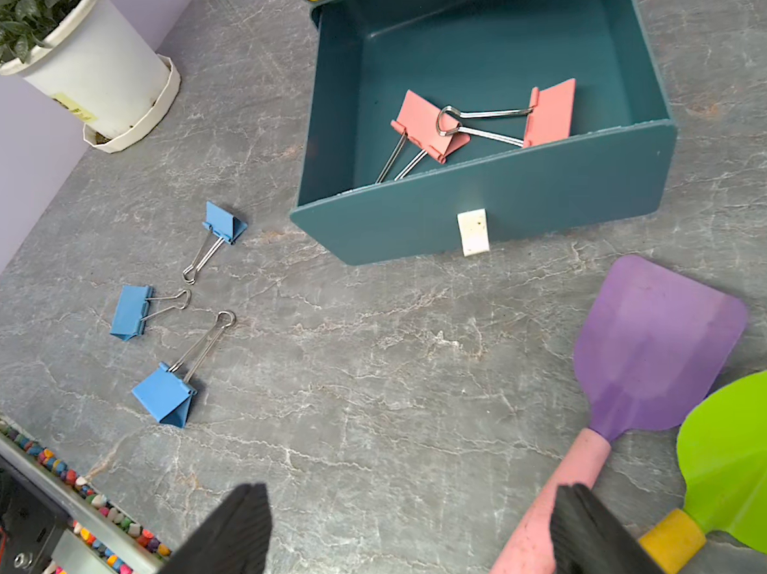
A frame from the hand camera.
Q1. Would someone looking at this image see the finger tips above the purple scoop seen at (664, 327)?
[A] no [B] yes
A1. [A] no

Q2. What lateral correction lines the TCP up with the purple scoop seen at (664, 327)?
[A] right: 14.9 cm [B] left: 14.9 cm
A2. [A] right: 14.9 cm

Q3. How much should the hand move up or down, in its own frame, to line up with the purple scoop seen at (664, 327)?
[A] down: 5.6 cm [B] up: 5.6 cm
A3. [A] down: 5.6 cm

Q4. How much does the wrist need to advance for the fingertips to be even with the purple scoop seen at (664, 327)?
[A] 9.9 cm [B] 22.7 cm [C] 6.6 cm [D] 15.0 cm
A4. [D] 15.0 cm

